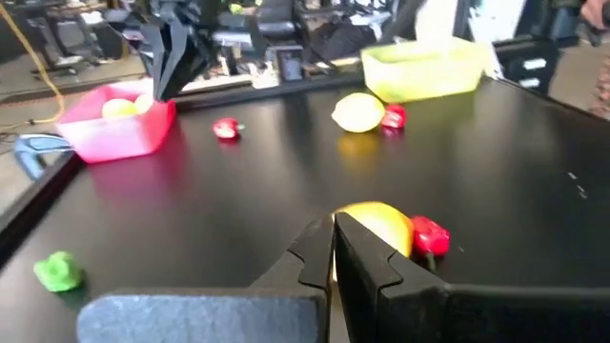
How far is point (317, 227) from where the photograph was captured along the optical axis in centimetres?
9.0

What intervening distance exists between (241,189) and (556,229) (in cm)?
31.3

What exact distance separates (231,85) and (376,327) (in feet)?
2.191

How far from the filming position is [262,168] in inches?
15.77

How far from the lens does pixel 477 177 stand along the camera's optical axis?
0.336 meters

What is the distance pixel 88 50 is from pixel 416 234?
5.885 m

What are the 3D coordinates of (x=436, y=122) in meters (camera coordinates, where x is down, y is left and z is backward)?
(-0.076, -0.190, -0.452)

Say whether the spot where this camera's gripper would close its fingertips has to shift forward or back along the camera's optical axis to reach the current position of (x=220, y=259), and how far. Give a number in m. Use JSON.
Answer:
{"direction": "forward", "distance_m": 0.170}

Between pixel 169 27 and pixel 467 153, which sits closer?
pixel 169 27

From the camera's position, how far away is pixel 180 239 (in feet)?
1.006

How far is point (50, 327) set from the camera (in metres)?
0.241

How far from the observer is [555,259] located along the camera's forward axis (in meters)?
0.241

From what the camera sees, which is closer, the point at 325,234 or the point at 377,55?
the point at 325,234

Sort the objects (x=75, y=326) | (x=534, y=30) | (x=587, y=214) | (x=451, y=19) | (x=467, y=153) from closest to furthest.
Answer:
(x=75, y=326) < (x=587, y=214) < (x=467, y=153) < (x=451, y=19) < (x=534, y=30)

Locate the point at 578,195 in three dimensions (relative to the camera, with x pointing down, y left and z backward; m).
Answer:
(0.021, -0.264, -0.297)

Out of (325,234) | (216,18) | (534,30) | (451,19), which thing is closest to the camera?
(325,234)

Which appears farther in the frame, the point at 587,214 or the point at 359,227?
the point at 587,214

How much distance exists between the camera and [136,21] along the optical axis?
0.341 metres

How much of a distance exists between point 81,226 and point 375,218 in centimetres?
32.4

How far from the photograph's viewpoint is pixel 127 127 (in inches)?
17.08

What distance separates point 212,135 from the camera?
49.6 cm

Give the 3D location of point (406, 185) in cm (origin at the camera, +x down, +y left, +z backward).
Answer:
(1.2, -10.9, -33.9)

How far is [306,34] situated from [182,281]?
481 millimetres

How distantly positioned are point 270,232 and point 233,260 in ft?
0.144

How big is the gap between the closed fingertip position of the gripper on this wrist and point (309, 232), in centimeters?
2.7

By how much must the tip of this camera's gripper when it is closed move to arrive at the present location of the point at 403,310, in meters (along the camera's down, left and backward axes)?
(0.003, -0.005, 0.060)

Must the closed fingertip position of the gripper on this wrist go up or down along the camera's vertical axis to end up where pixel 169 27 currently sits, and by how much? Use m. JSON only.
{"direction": "up", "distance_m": 0.176}
